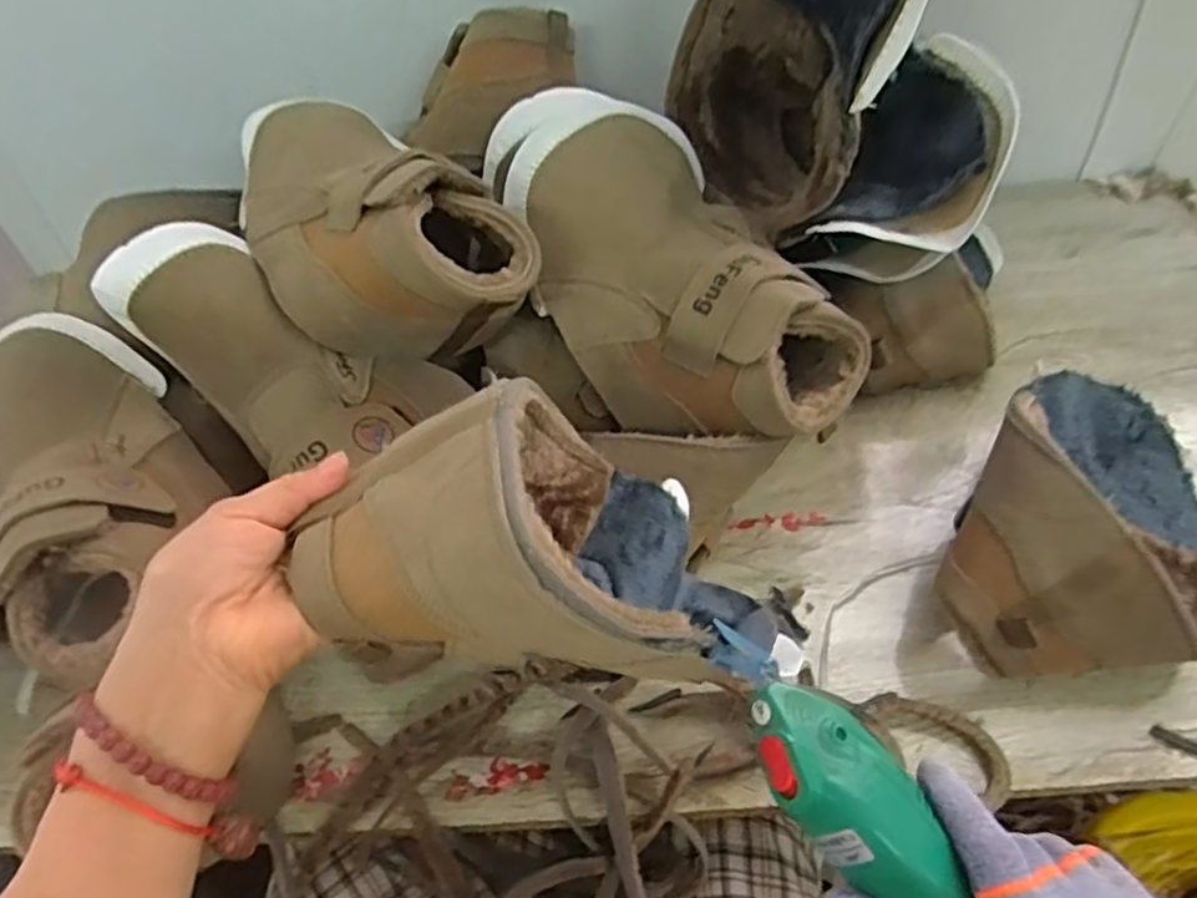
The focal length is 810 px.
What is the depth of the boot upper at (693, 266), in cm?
54.9
